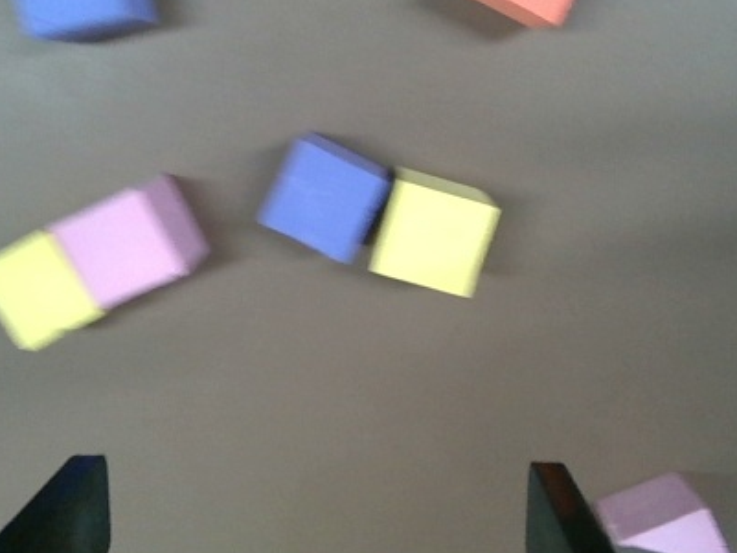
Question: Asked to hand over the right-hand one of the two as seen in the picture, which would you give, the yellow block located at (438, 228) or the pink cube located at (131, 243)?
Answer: The yellow block.

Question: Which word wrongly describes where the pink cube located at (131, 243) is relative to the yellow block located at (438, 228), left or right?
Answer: Right.

